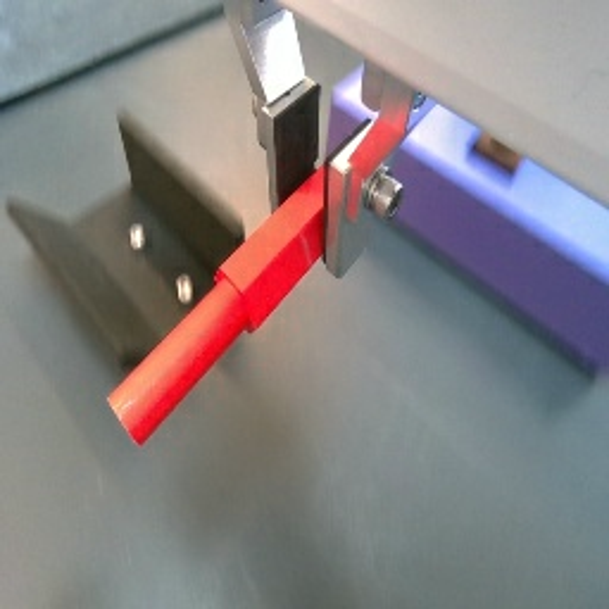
Q: How far off is pixel column 44, row 419 from whoever took this picture in cm? Number only.
A: 19.9
Q: Report the depth value at pixel column 567, row 576. (in cm) Number only.
A: 18.3
Q: Could you estimate how far pixel column 105, row 134 is from the camera in cm? Number only.
A: 32.1
Q: What depth does the camera see pixel column 101, row 258 at in cm? Number only.
A: 24.7
Q: Measure how much further back pixel column 386, row 286 is relative to pixel column 460, row 529. (in cm) Number only.
A: 7.5
Q: I'd like to know the distance between pixel column 460, row 529 and pixel column 386, row 286. (in cm) Number only.
A: 12.4
Q: What's the distance to pixel column 24, row 534 from the camera position in cm? Number only.
A: 17.3
